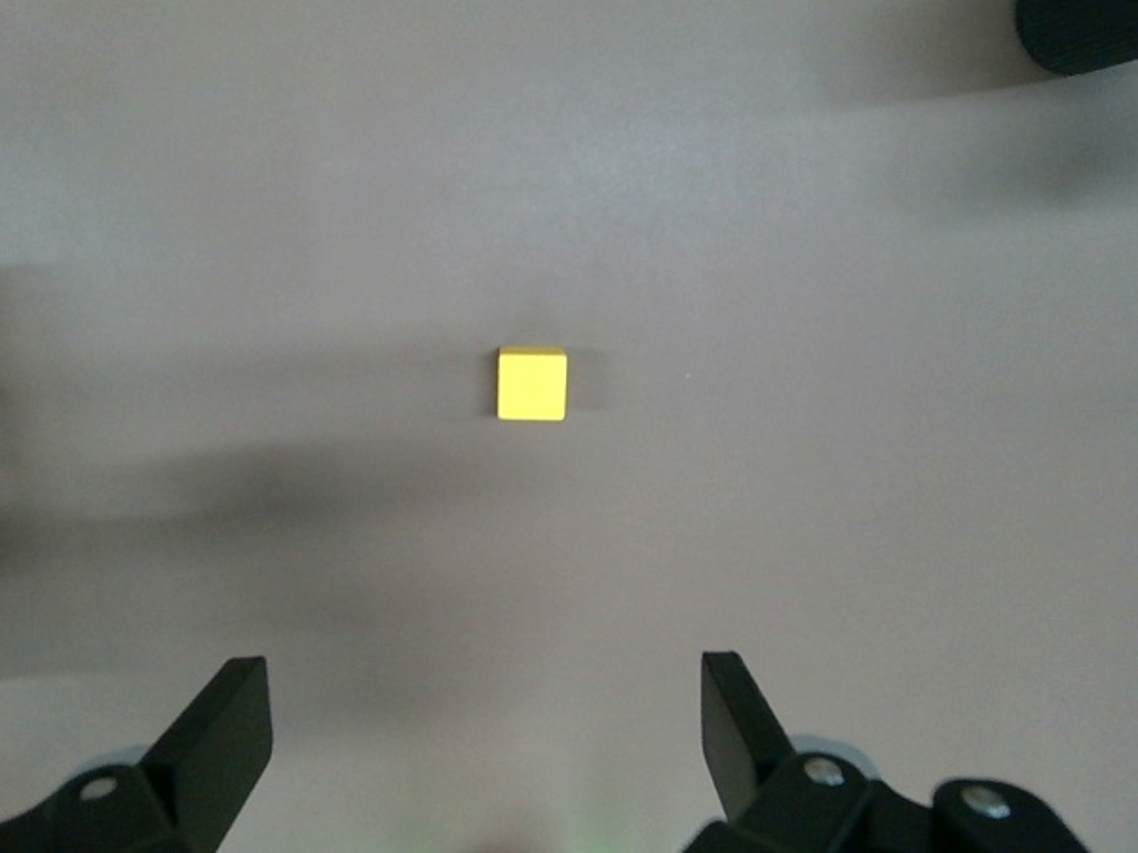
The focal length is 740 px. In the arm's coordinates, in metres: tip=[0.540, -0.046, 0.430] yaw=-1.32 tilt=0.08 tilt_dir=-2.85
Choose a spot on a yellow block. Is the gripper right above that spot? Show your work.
Yellow block: at (532, 373)
Spot straight below the gripper: (512, 380)
Offset right in the picture ≈ 0.015 m
Offset up in the picture ≈ 0.005 m
Picture right, in the arm's axes = (cos(yaw), sin(yaw)) = (cos(-1.32), sin(-1.32)) = (0.248, -0.969)
Picture up, in the arm's axes = (-sin(yaw), cos(yaw)) = (0.969, 0.248)
Move = offset right · picture right + offset up · picture up = 0.015 · (0.248, -0.969) + 0.005 · (0.969, 0.248) = (0.009, -0.013) m
New position = tip + move = (0.540, -0.046) + (0.009, -0.013) = (0.549, -0.059) m
Distance to move = √(0.009² + (-0.013)²) = 0.016 m
Lined up (within 0.02 m)? 0.016 < 0.02, so yes
